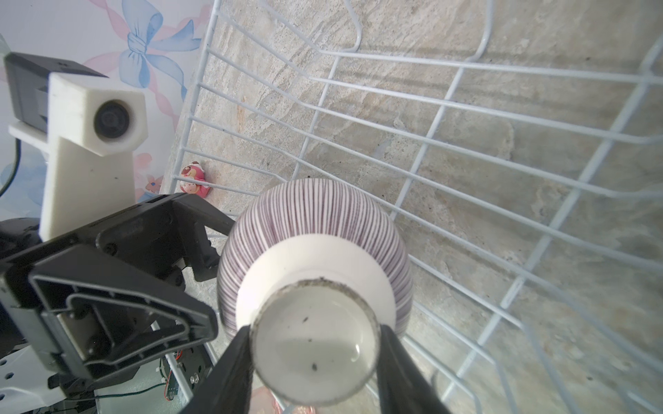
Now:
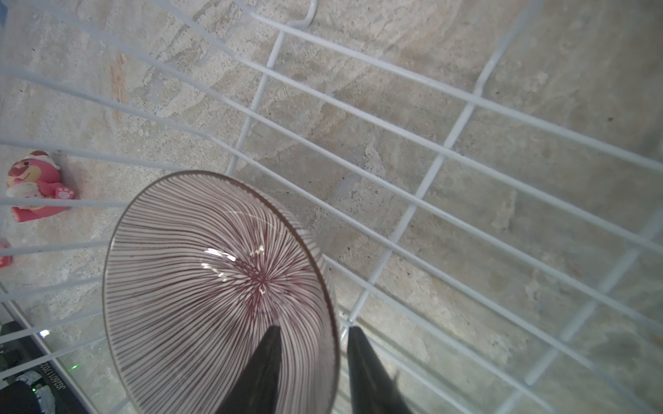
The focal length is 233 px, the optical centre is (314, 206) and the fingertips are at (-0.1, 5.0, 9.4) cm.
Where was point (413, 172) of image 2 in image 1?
[428, 130]
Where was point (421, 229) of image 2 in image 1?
[438, 172]
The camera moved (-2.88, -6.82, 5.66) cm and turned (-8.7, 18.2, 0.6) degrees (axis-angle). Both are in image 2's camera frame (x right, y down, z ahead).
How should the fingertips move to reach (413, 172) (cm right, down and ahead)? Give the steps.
Match in image 1: (428, 130)
Lens distortion: small
Without the rotation = (428, 130) rotated by (8.7, -18.2, -0.6) degrees = (349, 97)
Disparity in y = 97 - 172 = -75 px
Pixels from centre = 97 - 206 = -109 px
Depth = (focal length * move down - pixels from centre * move ahead) / disparity = (233 * (-6.82) - (-109) * 5.66) / (-75) = (-1589.06 - (-616.94)) / (-75) = -972.12 / (-75) = 13.0 cm
Right of the camera = (x - centre x) * depth / focal length = (413 - 314) * 13.0 / 233 = 5.5 cm
Down from the camera = (y - centre y) * depth / focal length = (172 - 206) * 13.0 / 233 = -1.9 cm
Offset = (right, down, depth) - fingertips = (5.5, -1.9, 13.0) - (-0.1, 5.0, 9.4) = (5.6, -6.9, 3.6) cm
Between the fingers? no
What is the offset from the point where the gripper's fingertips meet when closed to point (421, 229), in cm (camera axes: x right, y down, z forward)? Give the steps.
Match in image 1: (438, 172)
Lens distortion: small
Without the rotation = (438, 172) rotated by (8.7, -18.2, -0.6) degrees = (356, 139)
Disparity in y = 139 - 229 = -90 px
Pixels from centre = 139 - 206 = -67 px
Depth = (focal length * move down - pixels from centre * move ahead) / disparity = (233 * (-6.82) - (-67) * 5.66) / (-90) = (-1589.06 - (-379.22)) / (-90) = -1209.84 / (-90) = 13.4 cm
Right of the camera = (x - centre x) * depth / focal length = (421 - 314) * 13.4 / 233 = 6.2 cm
Down from the camera = (y - centre y) * depth / focal length = (229 - 206) * 13.4 / 233 = 1.3 cm
Offset = (right, down, depth) - fingertips = (6.2, 1.3, 13.4) - (-0.1, 5.0, 9.4) = (6.3, -3.7, 4.0) cm
Between the fingers? no
